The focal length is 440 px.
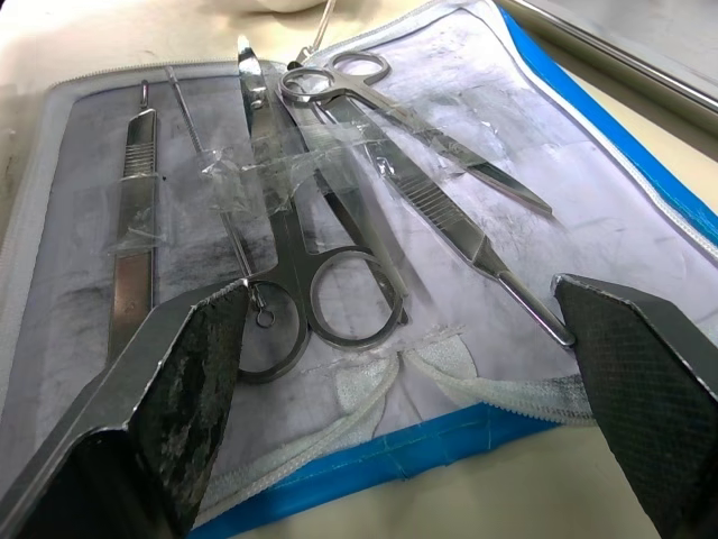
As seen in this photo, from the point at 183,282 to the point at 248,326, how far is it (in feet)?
0.071

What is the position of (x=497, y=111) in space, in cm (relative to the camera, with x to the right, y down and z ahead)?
(4.3, -4.8, 13.6)

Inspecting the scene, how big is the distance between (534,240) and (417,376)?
0.146ft

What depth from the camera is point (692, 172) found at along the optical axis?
115 mm

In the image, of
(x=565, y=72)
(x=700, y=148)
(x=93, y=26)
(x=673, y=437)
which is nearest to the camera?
(x=673, y=437)

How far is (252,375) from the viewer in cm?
8.6

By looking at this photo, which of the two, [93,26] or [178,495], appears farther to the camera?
[93,26]

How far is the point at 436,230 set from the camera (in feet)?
0.353

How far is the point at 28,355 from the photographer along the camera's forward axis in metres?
0.094

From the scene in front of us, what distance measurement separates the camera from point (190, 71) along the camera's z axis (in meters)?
0.169

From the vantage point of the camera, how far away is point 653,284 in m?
0.095

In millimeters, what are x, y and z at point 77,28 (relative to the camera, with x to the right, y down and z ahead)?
(-137, -116, 212)

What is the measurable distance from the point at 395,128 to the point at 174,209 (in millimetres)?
69

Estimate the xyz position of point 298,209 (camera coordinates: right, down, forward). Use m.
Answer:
(-0.016, -0.015, 0.116)

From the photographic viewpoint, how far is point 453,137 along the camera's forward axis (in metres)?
0.129

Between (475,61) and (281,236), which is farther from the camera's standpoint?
(475,61)

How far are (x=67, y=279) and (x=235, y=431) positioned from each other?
0.200 feet

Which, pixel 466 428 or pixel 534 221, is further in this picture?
pixel 534 221

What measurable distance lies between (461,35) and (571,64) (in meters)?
0.043

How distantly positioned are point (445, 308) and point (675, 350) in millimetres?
42

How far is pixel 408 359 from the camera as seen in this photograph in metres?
0.088

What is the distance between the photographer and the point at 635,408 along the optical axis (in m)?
0.068

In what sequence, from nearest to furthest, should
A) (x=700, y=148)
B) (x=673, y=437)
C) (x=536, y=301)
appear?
(x=673, y=437)
(x=536, y=301)
(x=700, y=148)
